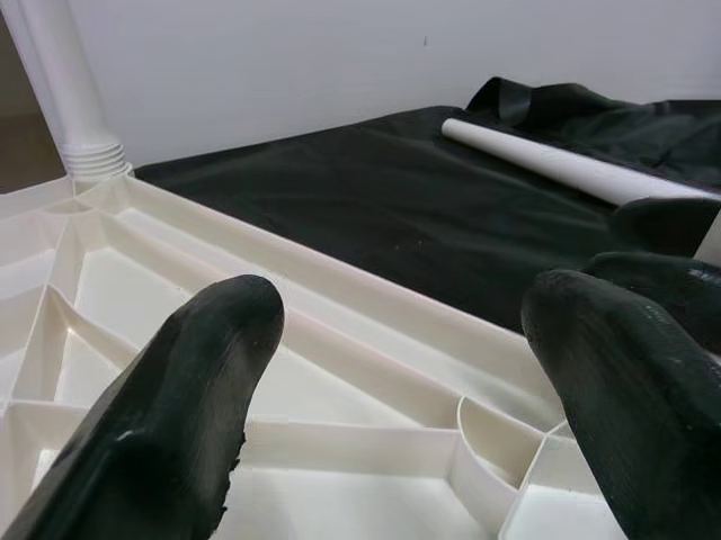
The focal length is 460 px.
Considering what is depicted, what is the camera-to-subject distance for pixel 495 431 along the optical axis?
0.19 m

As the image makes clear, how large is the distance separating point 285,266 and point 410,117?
46.1 cm

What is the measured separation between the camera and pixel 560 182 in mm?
482

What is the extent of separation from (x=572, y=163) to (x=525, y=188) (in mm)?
52

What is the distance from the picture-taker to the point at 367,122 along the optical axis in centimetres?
64.6

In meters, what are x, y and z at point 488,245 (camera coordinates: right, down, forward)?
(0.100, -0.023, 0.373)

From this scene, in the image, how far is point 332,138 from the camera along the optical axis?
1.973 ft

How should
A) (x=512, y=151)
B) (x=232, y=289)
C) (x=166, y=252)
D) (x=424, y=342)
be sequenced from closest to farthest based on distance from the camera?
(x=232, y=289)
(x=424, y=342)
(x=166, y=252)
(x=512, y=151)

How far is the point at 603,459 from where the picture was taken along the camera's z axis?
7.4cm

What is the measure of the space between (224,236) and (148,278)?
57 millimetres

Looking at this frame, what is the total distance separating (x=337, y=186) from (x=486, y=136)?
0.22 metres

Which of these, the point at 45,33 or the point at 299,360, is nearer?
the point at 299,360

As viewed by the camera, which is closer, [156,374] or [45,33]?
[156,374]

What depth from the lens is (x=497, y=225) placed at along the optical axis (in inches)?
16.12

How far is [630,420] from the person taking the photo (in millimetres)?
66

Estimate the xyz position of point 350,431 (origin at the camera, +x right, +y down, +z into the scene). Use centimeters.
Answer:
(-0.7, 6.4, 18.4)

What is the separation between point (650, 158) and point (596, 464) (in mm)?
590

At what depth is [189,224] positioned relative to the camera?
0.33 meters

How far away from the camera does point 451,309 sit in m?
0.23

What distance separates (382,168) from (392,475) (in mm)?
392

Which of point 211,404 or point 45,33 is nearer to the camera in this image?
point 211,404

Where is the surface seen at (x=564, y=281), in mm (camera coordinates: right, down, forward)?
(39, 2, 89)

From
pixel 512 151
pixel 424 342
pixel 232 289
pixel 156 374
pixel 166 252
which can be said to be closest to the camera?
pixel 156 374
